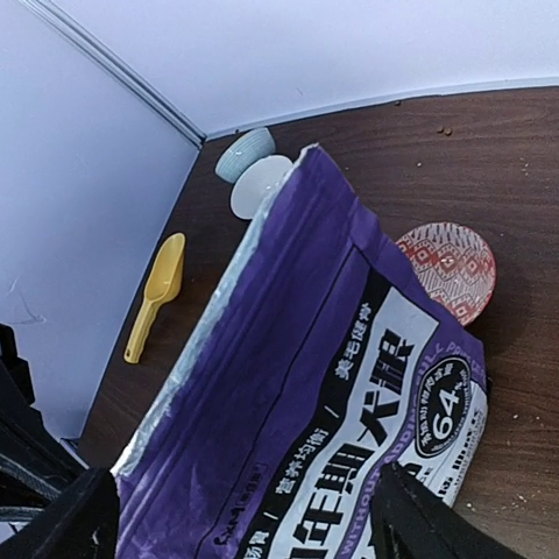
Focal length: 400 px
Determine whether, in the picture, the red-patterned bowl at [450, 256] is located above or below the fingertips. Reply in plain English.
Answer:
In the picture, the red-patterned bowl at [450, 256] is above the fingertips.
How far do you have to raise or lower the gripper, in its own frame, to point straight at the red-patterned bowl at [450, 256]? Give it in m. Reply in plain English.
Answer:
The gripper's vertical error to the red-patterned bowl at [450, 256], expressed in its own frame, is 0.043 m down.
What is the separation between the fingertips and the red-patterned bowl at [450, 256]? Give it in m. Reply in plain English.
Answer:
Right now, the red-patterned bowl is 0.363 m from the gripper tips.
